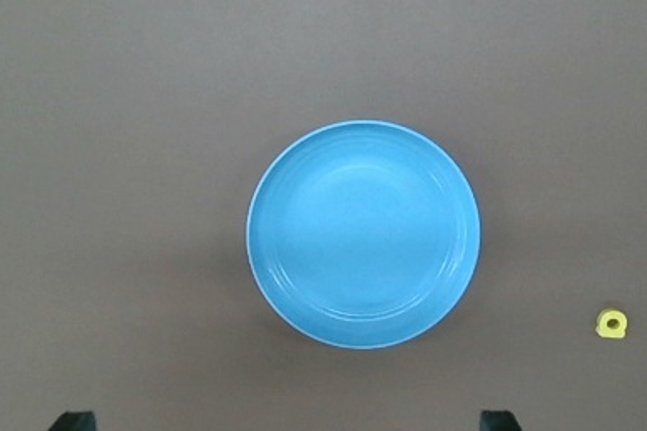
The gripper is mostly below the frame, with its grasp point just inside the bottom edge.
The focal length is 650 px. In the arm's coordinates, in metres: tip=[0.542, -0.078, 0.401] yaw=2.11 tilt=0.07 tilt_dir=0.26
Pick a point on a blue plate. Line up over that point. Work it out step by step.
Blue plate: at (365, 211)
Spot straight below the gripper: (328, 182)
Error right in the image ≈ 0.031 m
Error up in the image ≈ -0.026 m
Image right, in the arm's axes = (cos(yaw), sin(yaw)) = (cos(2.11), sin(2.11)) = (-0.513, 0.858)
Image up, in the arm's axes = (-sin(yaw), cos(yaw)) = (-0.858, -0.513)
Move = error right × image right + error up × image up = 0.031 × (-0.513, 0.858) + (-0.026) × (-0.858, -0.513) = (0.006, 0.040) m
Goal = tip + move = (0.542, -0.078) + (0.006, 0.040) = (0.548, -0.038) m
Distance to move = √(0.006² + 0.040²) = 0.040 m
Lined up already (within 0.02 m)? 0.040 ≥ 0.02, so no
